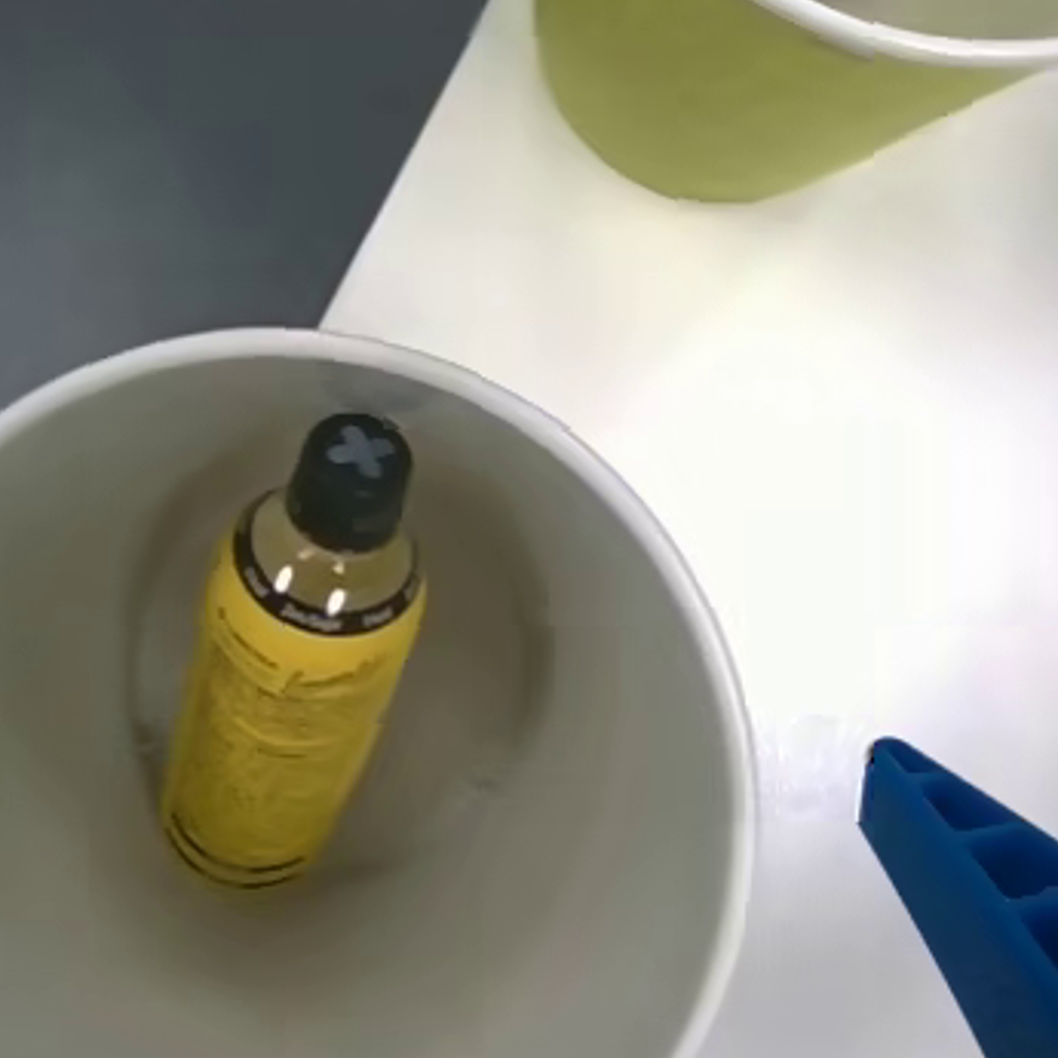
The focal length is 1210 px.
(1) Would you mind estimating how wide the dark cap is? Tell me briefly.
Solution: A grasp on the dark cap requires a jaw opening of about 0.029 m.
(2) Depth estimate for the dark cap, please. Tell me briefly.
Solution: Looking through the camera, the dark cap is about 0.307 m away.
